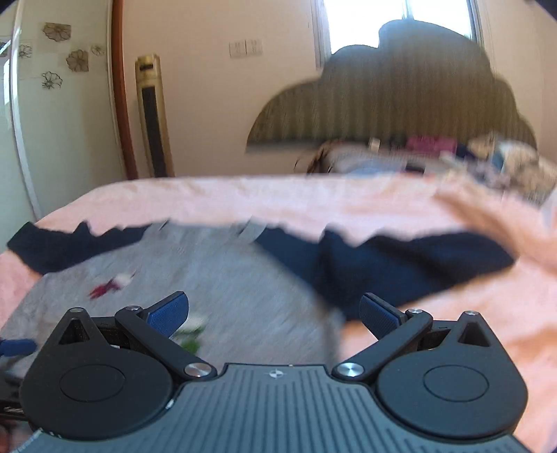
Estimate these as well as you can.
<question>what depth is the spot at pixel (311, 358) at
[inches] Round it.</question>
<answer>7 in, roughly.</answer>
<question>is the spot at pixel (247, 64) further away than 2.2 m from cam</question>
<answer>no</answer>
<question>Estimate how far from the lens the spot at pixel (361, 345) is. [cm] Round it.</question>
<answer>Close to 19 cm.</answer>
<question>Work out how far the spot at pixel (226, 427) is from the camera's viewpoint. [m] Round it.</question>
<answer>Roughly 0.04 m from the viewpoint.</answer>
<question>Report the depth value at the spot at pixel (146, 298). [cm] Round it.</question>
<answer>The camera is 26 cm from the spot at pixel (146, 298).</answer>
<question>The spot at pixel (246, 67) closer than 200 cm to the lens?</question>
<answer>yes</answer>
